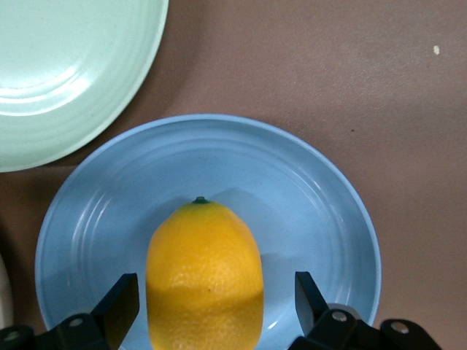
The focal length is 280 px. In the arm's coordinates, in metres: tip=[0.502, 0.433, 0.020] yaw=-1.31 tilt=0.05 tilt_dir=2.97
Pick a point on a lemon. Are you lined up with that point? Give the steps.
Lemon: at (203, 277)
Where the gripper would land: (216, 278)
Error right in the image ≈ -0.002 m
Error up in the image ≈ 0.023 m
Image right, in the arm's axes = (cos(yaw), sin(yaw)) = (cos(-1.31), sin(-1.31)) = (0.258, -0.966)
Image up, in the arm's axes = (-sin(yaw), cos(yaw)) = (0.966, 0.258)
Move = error right * image right + error up * image up = -0.002 * (0.258, -0.966) + 0.023 * (0.966, 0.258) = (0.022, 0.008) m
Goal = tip + move = (0.502, 0.433) + (0.022, 0.008) = (0.524, 0.441) m
Length of the move = sqrt(0.022^2 + 0.008^2) = 0.023 m
Lined up (within 0.02 m)? 0.023 >= 0.02, so no
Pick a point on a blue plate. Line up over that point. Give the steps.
Blue plate: at (314, 204)
Where the gripper would land: (216, 278)
Error right in the image ≈ 0.056 m
Error up in the image ≈ 0.043 m
Image right, in the arm's axes = (cos(yaw), sin(yaw)) = (cos(-1.31), sin(-1.31)) = (0.258, -0.966)
Image up, in the arm's axes = (-sin(yaw), cos(yaw)) = (0.966, 0.258)
Move = error right * image right + error up * image up = 0.056 * (0.258, -0.966) + 0.043 * (0.966, 0.258) = (0.056, -0.043) m
Goal = tip + move = (0.502, 0.433) + (0.056, -0.043) = (0.558, 0.390) m
Length of the move = sqrt(0.056^2 + (-0.043)^2) = 0.071 m
Lined up to begin with (within 0.02 m)? 0.071 >= 0.02, so no
